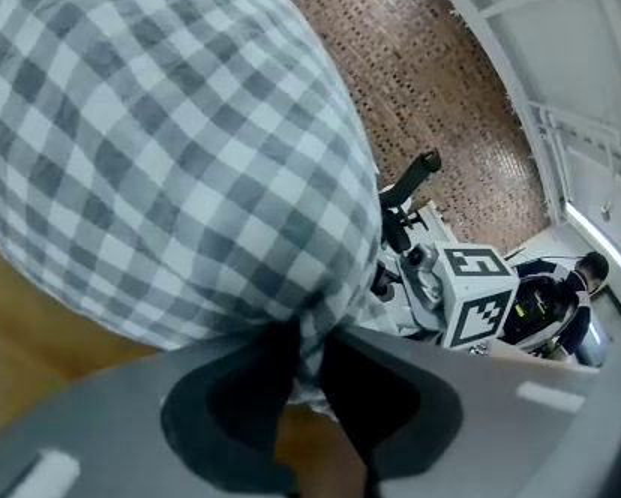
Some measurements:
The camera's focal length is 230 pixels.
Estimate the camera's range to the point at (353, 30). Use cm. It's roughly 180.8 centimetres from the lens.
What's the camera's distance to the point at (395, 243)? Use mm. 1918 millimetres or so.
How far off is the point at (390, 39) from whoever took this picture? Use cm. Depth: 183.0 centimetres.
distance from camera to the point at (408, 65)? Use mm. 1993 millimetres.
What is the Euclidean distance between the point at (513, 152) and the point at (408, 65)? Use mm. Looks like 2052 millimetres.
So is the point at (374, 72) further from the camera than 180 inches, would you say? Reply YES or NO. NO
